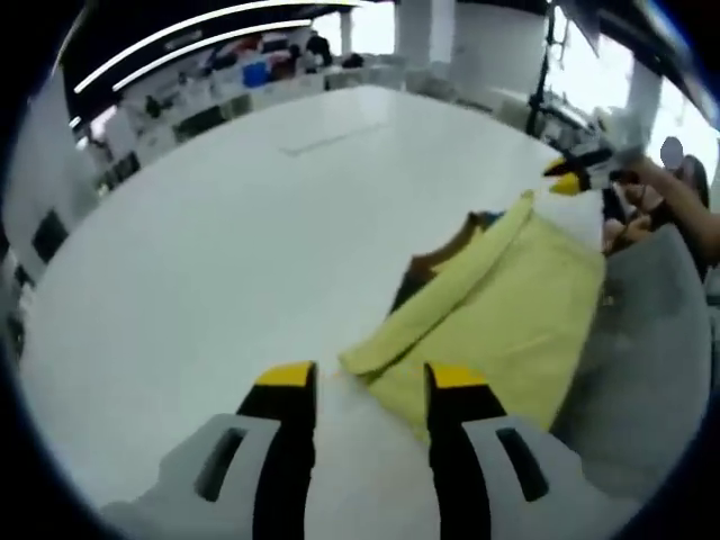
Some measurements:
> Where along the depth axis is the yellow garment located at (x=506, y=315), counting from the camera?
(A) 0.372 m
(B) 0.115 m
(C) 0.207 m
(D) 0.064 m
(C) 0.207 m
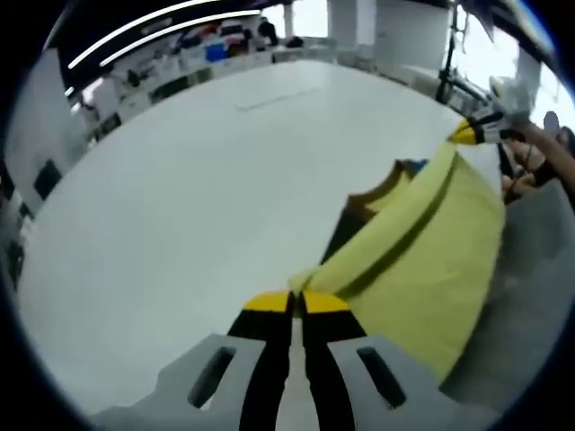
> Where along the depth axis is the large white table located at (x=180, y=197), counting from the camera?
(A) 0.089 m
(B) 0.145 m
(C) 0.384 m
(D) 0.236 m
(D) 0.236 m
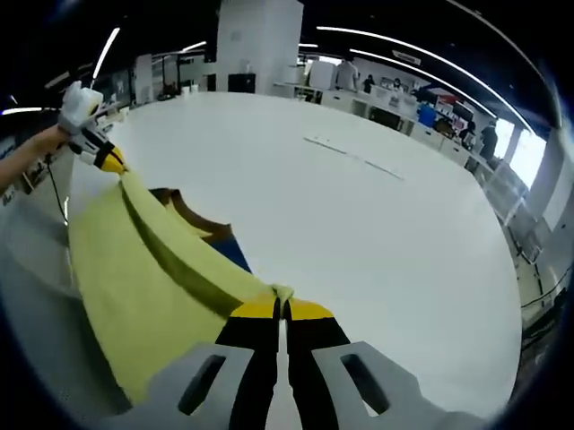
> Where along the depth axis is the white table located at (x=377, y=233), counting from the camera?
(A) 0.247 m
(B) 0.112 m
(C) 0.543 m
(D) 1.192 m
(A) 0.247 m
